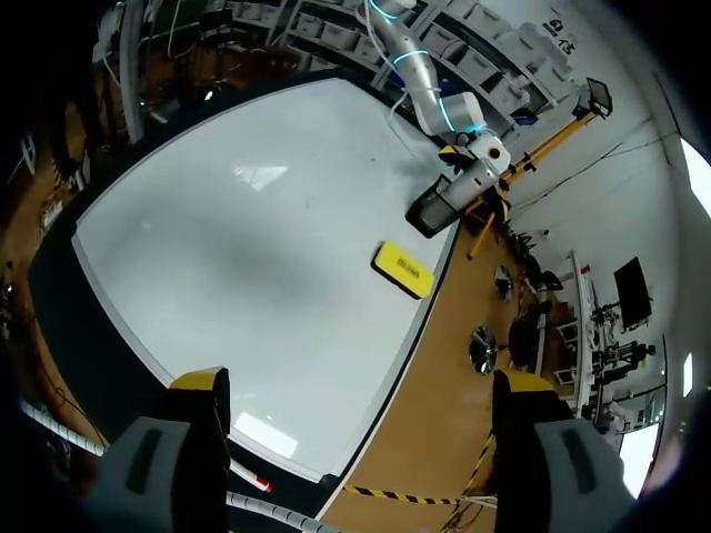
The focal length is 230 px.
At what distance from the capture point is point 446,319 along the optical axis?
4.831 ft

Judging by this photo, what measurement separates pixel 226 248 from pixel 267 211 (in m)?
0.088

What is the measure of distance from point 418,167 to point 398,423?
1215 mm

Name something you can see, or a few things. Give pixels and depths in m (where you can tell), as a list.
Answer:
- holder [436,208]: 0.415 m
- eraser [404,270]: 0.380 m
- marker [250,479]

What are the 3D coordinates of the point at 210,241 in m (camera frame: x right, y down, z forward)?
(-0.212, -0.043, 0.279)

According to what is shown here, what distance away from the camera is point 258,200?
1.093 ft

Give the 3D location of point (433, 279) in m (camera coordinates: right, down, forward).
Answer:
(0.127, 0.013, 0.398)

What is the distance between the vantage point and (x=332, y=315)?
323 millimetres

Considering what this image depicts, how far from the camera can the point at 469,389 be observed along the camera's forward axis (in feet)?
4.444

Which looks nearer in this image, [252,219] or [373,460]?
[252,219]

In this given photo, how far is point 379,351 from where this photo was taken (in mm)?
333

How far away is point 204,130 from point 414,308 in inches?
21.01

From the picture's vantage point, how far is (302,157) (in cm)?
40.4

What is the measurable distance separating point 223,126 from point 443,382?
1.581m

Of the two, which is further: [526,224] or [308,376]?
[526,224]

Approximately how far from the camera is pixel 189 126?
0.310 m

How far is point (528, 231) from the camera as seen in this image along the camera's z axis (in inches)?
91.89

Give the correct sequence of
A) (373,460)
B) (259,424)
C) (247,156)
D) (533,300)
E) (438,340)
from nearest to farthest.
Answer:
(259,424) → (247,156) → (373,460) → (438,340) → (533,300)
